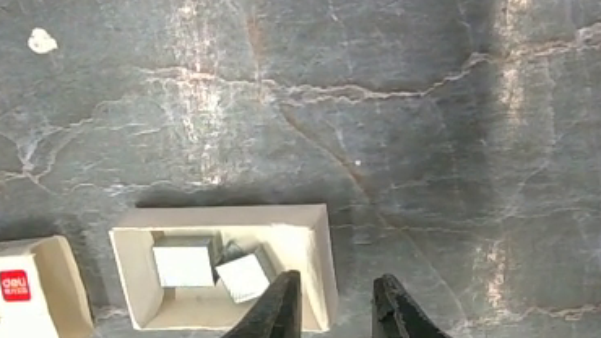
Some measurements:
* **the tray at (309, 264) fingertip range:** 0.5 in
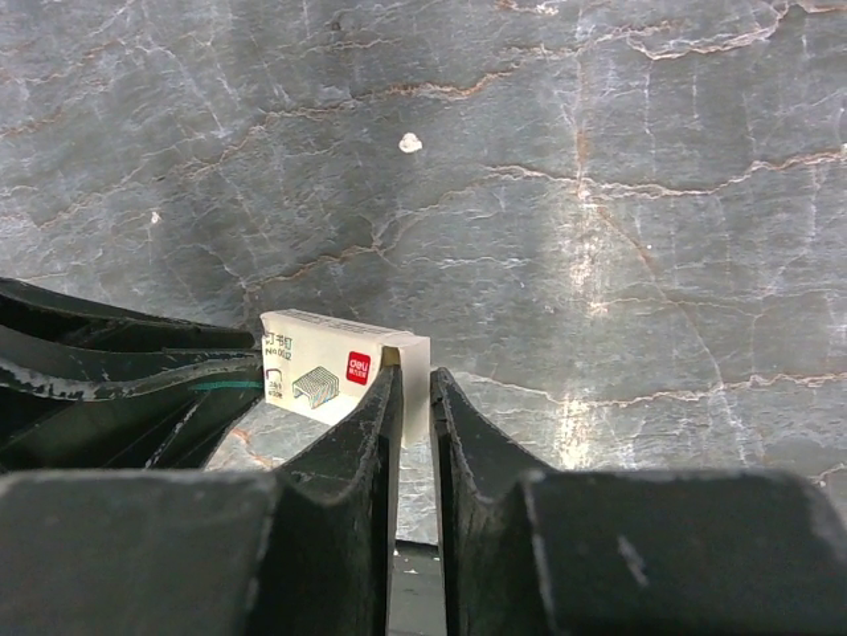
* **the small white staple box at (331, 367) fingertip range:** 1.0 in
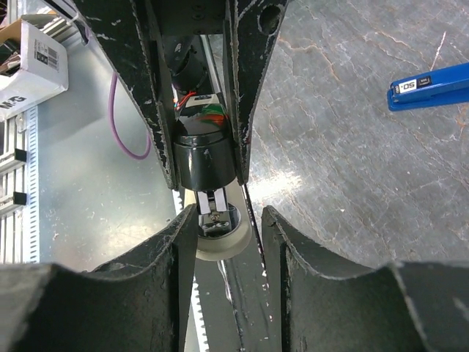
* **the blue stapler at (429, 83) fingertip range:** 13.4 in
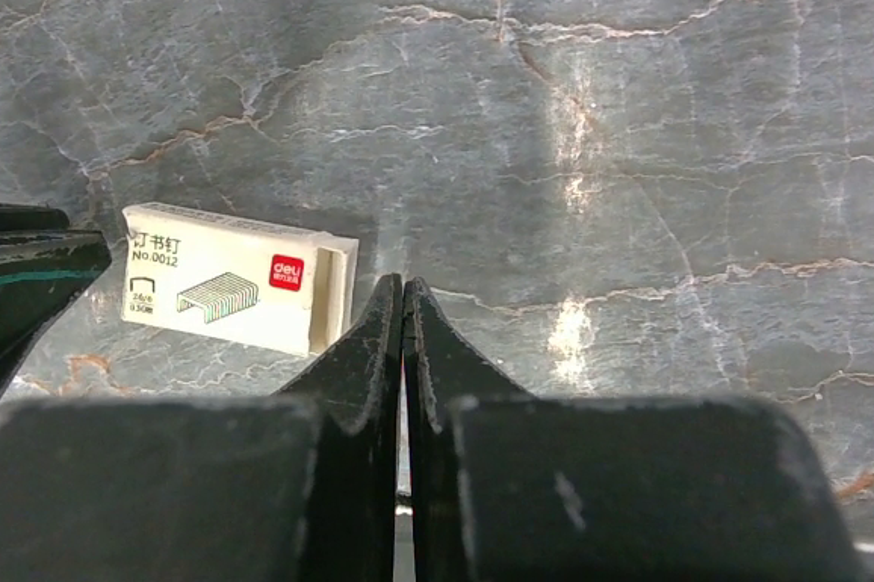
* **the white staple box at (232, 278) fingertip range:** 1.7 in
